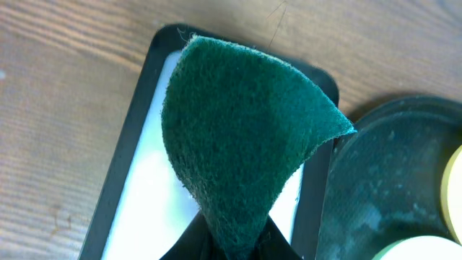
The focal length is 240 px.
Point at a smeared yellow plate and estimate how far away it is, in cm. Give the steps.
Location: (451, 183)
Opposite edges: (451, 157), (451, 233)
Apparent span = 233 − 157 = 76 px
True span ≈ 9.2 cm
Depth = focal length × true span / apparent span = 240 × 9.2 / 76 = 29.1 cm
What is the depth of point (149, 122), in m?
0.230
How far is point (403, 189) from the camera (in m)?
0.276
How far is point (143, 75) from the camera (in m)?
0.201
